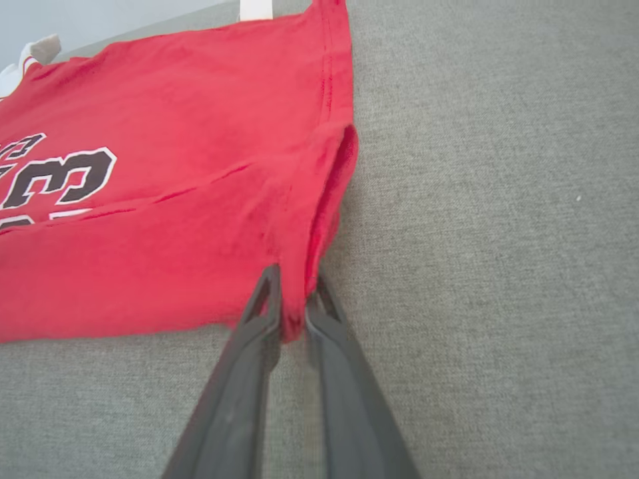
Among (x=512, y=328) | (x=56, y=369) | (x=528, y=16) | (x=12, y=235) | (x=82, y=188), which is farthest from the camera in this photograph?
(x=528, y=16)

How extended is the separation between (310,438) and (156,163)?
16.3 cm

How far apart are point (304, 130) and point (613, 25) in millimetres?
193

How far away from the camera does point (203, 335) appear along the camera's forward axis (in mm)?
136

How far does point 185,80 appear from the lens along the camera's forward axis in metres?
0.225

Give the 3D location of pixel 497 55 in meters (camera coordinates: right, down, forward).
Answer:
(0.101, -0.105, 0.193)

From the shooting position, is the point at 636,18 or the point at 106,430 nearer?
the point at 106,430

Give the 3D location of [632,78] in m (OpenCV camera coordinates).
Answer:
(0.159, -0.082, 0.168)

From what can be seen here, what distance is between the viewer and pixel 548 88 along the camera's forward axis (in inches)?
6.78

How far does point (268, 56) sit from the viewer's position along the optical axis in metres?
0.226

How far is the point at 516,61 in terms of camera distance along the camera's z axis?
18.7cm

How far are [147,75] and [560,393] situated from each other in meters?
0.302

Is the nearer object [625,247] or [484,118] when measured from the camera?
[625,247]

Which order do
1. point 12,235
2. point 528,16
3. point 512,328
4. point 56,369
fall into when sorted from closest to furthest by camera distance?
point 512,328, point 56,369, point 12,235, point 528,16

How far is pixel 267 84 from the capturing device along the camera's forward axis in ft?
0.685

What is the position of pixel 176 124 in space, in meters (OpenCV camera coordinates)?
(-0.089, -0.071, 0.202)

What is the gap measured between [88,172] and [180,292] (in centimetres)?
11.4

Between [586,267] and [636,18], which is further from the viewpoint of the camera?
[636,18]

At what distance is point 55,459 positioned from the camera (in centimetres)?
12.2

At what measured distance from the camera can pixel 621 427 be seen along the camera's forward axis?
0.315 ft

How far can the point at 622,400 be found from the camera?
100 millimetres

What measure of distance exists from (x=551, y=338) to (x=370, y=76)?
0.544 feet

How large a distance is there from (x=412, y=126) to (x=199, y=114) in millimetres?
127
